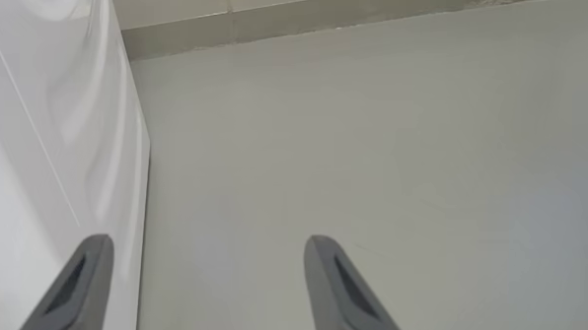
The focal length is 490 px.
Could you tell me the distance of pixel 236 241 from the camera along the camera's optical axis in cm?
61.8

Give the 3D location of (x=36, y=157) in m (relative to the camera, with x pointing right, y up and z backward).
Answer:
(-0.170, 0.007, -0.301)

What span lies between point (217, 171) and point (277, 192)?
4.10 inches

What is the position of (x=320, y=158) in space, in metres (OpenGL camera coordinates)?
(0.038, 0.009, -0.743)

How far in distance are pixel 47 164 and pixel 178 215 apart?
345 millimetres

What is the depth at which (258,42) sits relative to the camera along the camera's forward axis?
42.20 inches

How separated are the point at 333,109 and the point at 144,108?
13.59 inches

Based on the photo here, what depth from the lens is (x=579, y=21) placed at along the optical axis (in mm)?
1000

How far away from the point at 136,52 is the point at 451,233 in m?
0.742

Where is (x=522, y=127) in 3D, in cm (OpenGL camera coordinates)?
(31.7, 5.0, -76.6)

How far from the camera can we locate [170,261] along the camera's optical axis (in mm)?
592

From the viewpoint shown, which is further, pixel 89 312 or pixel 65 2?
pixel 65 2

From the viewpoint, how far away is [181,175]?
726mm

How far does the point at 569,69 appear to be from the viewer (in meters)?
0.878

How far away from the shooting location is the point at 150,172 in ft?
2.416

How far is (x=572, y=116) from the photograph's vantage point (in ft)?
2.555

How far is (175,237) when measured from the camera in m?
0.624

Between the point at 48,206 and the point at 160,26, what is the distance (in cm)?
77.9

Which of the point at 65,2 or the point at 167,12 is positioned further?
the point at 167,12

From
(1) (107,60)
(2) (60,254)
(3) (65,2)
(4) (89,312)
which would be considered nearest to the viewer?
(4) (89,312)

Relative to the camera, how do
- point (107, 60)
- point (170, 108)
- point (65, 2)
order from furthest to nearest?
point (170, 108) > point (107, 60) > point (65, 2)

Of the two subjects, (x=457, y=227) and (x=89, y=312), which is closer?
(x=89, y=312)

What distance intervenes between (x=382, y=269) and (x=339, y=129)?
284 mm
